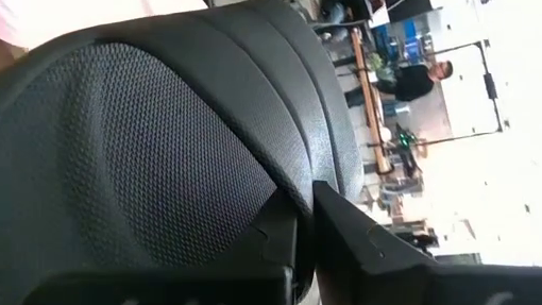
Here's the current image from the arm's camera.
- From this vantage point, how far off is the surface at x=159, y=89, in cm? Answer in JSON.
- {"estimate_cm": 10.4}
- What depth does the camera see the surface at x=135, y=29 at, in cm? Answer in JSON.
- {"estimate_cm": 10.1}
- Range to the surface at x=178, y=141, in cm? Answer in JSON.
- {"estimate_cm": 10.7}
